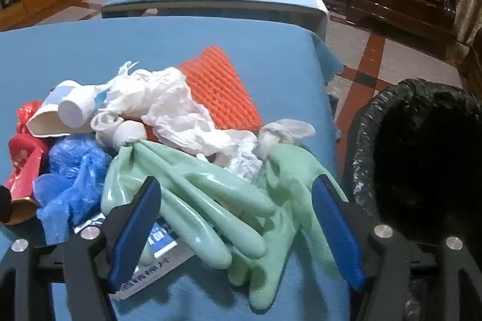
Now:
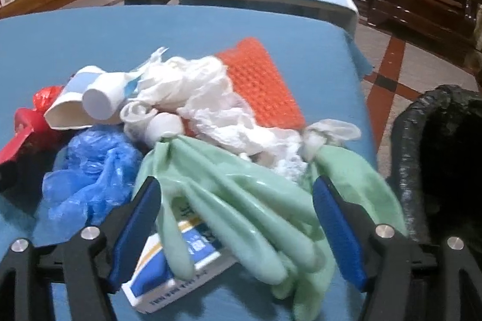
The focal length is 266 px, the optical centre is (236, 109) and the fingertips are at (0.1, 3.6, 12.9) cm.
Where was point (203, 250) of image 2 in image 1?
[162, 240]
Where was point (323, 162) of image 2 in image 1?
[275, 159]
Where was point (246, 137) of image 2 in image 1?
[202, 139]
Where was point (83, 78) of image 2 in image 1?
[61, 92]
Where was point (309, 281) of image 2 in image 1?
[262, 270]
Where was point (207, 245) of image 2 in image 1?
[166, 236]
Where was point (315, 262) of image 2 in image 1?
[263, 252]
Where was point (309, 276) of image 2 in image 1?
[261, 265]
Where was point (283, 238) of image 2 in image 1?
[230, 229]
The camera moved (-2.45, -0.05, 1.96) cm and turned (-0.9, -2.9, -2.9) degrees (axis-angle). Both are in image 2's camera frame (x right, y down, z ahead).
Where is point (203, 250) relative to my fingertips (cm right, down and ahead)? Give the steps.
Same point in image 1: (162, 240)
Lens distortion: too large to triangulate
Estimated depth ≈ 13.4 cm
Right of the camera ≈ -1.9 cm
Down from the camera ≈ 7.9 cm
Offset = (right, down, depth) - fingertips = (-1.9, 7.9, 13.4) - (0.1, 3.6, 12.9) = (-2.0, 4.3, 0.5) cm
If I closed now, would that point be between the fingertips? no
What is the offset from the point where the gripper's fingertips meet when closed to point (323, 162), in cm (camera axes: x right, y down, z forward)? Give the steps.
Same point in image 1: (275, 159)
Lens distortion: too large to triangulate
Estimated depth ≈ 18.1 cm
Right of the camera ≈ 6.2 cm
Down from the camera ≈ 3.8 cm
Offset = (right, down, depth) - fingertips = (6.2, 3.8, 18.1) - (0.1, 3.6, 12.9) = (6.1, 0.2, 5.2) cm
If I closed now, would that point be between the fingertips? no
